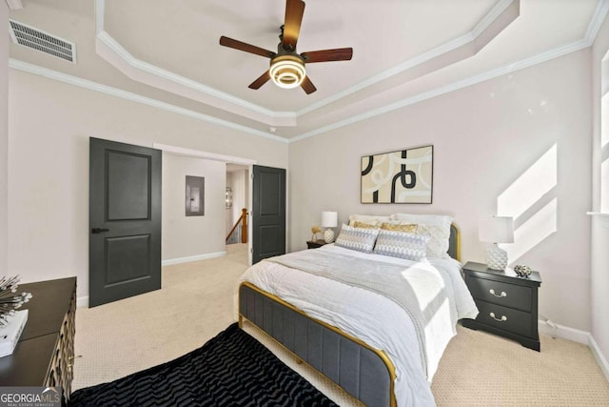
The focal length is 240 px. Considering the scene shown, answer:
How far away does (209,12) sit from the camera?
2.20 metres

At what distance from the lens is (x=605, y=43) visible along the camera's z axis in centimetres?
195

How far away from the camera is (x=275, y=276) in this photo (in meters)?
2.17

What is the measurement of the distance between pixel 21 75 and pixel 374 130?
445 cm

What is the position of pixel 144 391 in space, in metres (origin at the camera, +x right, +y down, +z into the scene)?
(-1.13, 1.32, 1.69)

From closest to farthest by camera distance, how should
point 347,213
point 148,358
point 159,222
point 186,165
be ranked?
point 148,358 < point 159,222 < point 347,213 < point 186,165

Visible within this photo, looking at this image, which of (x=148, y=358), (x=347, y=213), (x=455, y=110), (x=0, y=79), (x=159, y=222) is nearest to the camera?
(x=0, y=79)

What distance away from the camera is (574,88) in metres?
2.33

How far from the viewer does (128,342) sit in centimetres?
227

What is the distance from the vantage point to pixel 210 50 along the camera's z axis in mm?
2719

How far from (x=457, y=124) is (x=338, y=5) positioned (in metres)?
2.01

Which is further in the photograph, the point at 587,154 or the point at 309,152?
the point at 309,152

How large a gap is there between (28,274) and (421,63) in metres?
5.16

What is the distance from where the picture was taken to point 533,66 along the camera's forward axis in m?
2.53

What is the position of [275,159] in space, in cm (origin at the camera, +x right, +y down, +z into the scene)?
(-63, -96, 525)

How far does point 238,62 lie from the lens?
9.55 ft

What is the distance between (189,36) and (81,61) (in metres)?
1.28

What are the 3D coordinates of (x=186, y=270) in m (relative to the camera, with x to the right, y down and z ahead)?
(-2.34, 1.31, 4.74)

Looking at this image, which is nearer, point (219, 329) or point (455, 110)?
point (219, 329)

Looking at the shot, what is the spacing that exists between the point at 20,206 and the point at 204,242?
3338 mm

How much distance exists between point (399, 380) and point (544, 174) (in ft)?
8.49

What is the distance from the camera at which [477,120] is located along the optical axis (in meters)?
2.88

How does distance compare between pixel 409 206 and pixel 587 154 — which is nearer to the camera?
pixel 587 154
